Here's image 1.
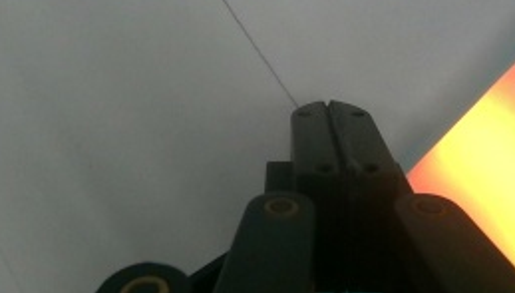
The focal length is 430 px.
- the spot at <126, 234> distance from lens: 122 millimeters
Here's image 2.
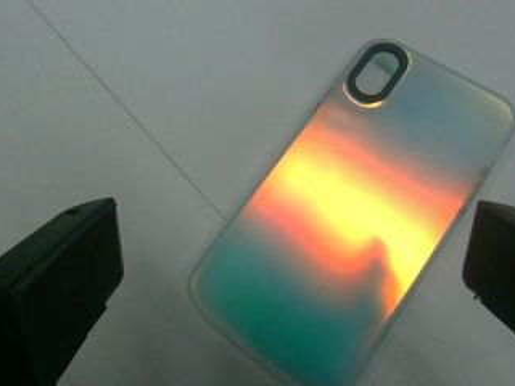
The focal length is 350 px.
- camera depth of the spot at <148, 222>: 158 millimeters
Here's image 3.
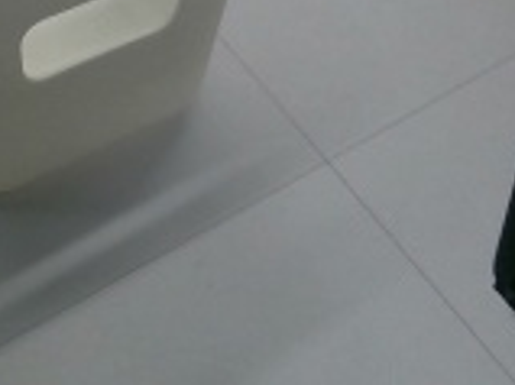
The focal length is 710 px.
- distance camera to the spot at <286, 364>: 191 millimeters
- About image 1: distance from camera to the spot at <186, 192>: 119 millimeters
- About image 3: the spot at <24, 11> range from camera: 134 millimeters
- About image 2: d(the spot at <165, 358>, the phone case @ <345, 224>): 94 millimeters
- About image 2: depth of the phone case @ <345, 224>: 151 millimeters
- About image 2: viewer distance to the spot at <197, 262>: 152 millimeters
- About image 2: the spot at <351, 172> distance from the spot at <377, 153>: 15 millimeters
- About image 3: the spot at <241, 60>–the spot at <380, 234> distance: 74 millimeters
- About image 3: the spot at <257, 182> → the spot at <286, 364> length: 56 millimeters
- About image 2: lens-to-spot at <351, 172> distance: 156 millimeters
